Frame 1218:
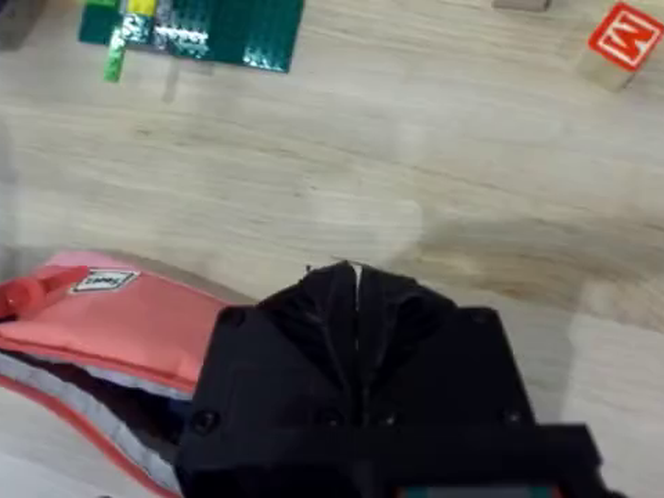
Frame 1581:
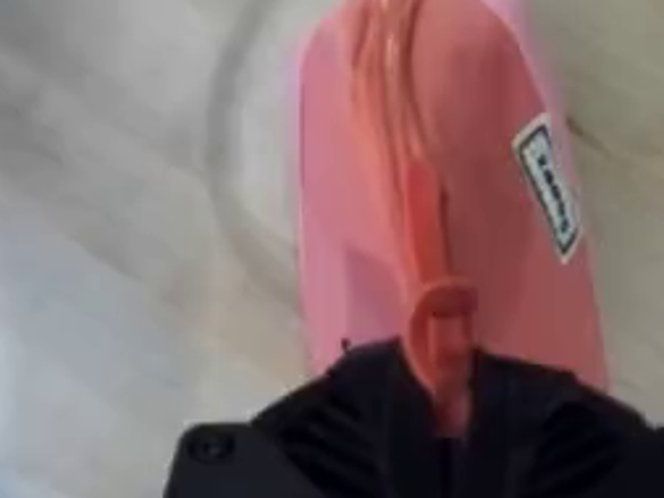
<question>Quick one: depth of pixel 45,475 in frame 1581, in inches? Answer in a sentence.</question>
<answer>It's 14.7 inches away.</answer>
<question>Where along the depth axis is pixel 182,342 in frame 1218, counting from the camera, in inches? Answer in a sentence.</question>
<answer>I'd estimate 9.9 inches.</answer>
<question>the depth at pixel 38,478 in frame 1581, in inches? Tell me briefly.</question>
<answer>Close to 14.8 inches.</answer>
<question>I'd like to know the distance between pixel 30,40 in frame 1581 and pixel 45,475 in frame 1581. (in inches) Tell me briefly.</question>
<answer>Looks like 6.3 inches.</answer>
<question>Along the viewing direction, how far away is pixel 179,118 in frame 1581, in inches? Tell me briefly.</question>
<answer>Close to 12.8 inches.</answer>
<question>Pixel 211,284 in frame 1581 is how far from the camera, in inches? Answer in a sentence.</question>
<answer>Pixel 211,284 in frame 1581 sits about 13.5 inches away.</answer>
